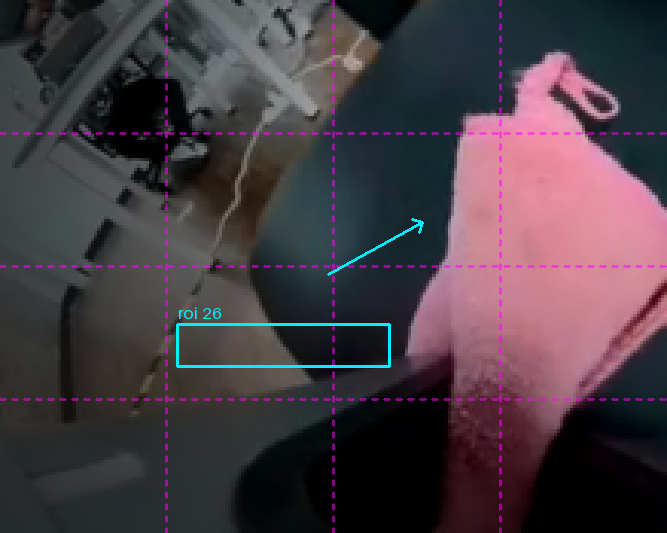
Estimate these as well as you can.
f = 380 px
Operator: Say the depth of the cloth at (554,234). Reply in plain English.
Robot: The depth is 78 millimetres.
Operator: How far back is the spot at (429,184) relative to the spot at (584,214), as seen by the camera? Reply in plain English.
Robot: 97 millimetres.
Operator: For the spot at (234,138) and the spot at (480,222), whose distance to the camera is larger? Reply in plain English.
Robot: The more distant is the spot at (234,138).
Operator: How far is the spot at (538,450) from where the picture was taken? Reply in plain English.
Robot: It's 82 millimetres away.
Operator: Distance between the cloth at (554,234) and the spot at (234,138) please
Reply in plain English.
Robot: I'd say 2160 millimetres.
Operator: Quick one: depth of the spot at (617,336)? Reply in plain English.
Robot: It's roughly 73 millimetres from the lens.
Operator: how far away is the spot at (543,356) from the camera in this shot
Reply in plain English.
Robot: Maybe 79 millimetres.
